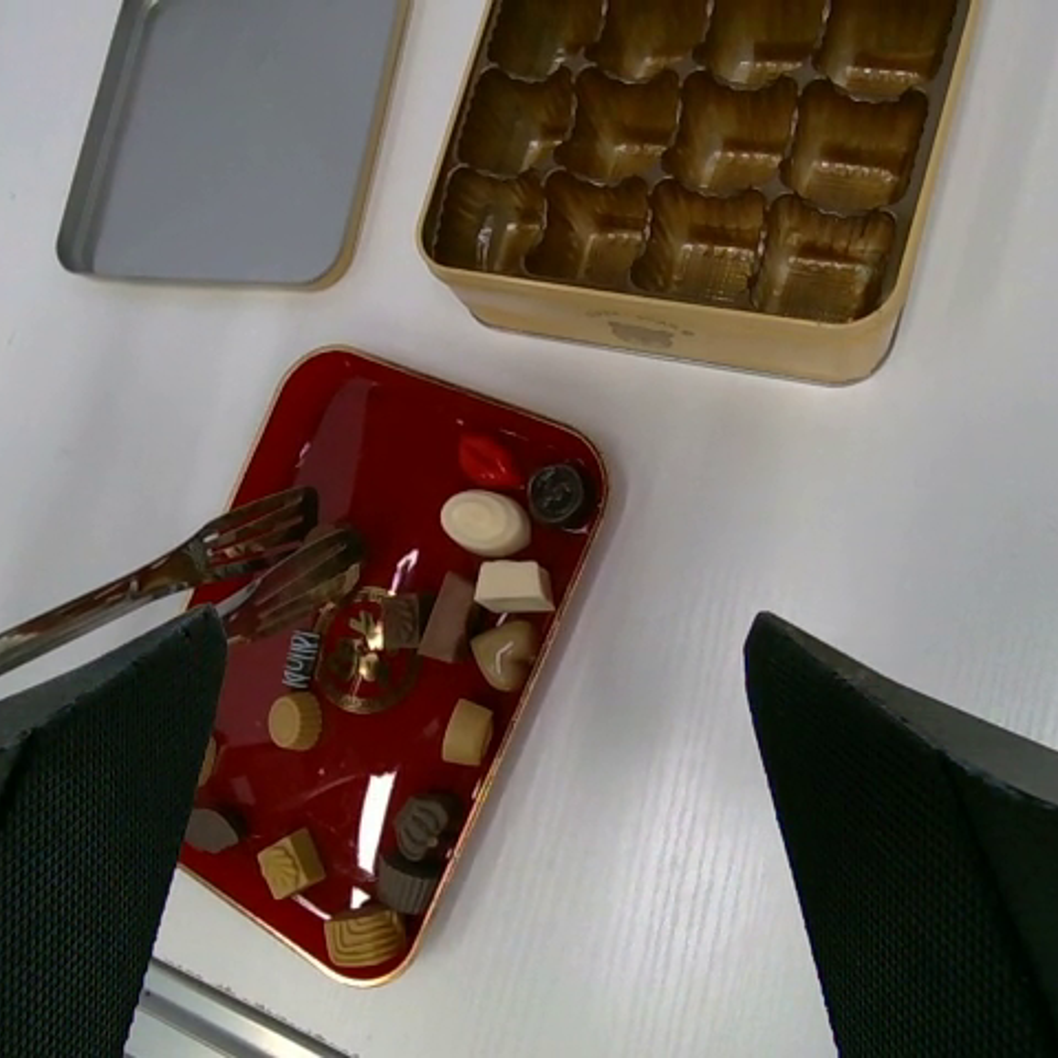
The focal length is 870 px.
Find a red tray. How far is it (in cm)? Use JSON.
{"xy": [369, 430], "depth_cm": 39.6}
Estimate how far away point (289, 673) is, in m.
0.381
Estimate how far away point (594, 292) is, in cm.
31.1
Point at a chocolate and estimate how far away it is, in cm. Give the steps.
Pixel: (560, 494)
Opposite edges: (560, 463), (560, 527)
Size in the image = 527 - 463 = 64 px
Real size: about 2.6 cm
Depth = focal length * real size / size in the image = 870 * 2.6 / 64 = 35.3 cm
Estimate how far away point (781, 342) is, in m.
0.303
